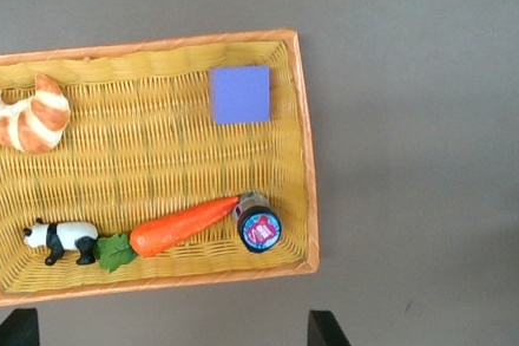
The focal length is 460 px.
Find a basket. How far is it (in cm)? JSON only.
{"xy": [144, 154], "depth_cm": 57.6}
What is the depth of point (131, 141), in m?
0.573
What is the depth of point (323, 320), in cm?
13.9
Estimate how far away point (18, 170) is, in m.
0.571
